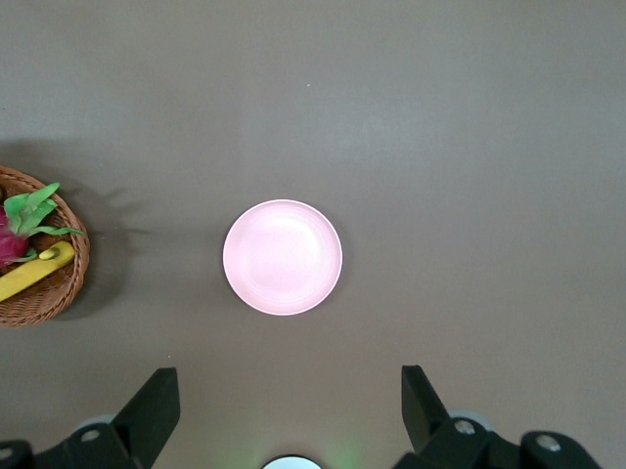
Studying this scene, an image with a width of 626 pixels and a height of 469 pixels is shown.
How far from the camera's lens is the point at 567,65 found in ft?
2.035

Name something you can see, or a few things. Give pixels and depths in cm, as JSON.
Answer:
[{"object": "pink plate", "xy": [282, 257], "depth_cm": 64.7}]

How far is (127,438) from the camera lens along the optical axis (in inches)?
4.43

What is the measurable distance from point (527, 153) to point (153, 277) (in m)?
0.677

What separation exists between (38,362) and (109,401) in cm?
14.0

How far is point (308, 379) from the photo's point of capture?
69.3 cm

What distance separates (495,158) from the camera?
2.103 ft

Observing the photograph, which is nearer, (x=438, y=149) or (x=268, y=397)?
(x=438, y=149)

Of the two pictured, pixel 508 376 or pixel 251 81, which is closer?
pixel 251 81

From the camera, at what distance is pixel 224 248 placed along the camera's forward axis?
2.049ft

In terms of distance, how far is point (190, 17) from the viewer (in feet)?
1.929

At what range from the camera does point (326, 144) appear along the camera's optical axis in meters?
0.627

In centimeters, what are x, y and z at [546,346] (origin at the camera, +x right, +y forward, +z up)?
(43.2, 70.1, -20.7)

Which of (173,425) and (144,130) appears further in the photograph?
(144,130)

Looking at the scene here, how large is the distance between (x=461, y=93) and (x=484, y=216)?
212 mm

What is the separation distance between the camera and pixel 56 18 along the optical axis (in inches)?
22.86

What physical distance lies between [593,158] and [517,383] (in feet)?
1.408

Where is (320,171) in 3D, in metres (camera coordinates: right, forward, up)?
(0.008, 0.634, 0.108)
